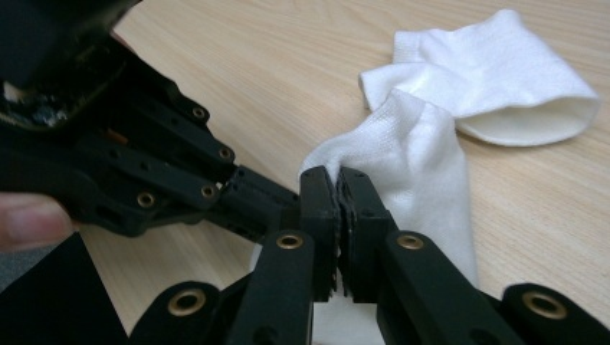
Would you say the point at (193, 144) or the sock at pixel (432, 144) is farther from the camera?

the point at (193, 144)

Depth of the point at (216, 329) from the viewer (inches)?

roughly 2.1in

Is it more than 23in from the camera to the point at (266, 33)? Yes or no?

no

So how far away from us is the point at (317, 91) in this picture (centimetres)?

roughly 21.2cm

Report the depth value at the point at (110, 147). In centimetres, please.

roughly 10.0cm

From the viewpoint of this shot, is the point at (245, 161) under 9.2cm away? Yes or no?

no

